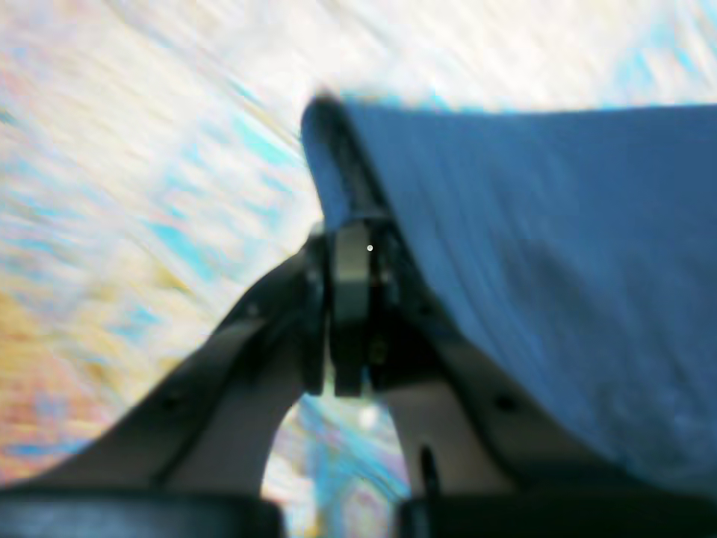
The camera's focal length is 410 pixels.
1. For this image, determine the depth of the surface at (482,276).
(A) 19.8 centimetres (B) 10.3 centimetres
(A)
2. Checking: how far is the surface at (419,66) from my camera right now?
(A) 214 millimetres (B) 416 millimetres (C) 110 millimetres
(A)
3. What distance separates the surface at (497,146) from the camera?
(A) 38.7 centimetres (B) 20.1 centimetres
(B)
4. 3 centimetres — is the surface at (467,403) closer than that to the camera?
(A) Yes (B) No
(B)
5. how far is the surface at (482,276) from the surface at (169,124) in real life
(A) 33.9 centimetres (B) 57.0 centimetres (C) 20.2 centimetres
(C)
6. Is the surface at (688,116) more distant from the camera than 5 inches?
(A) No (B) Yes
(B)
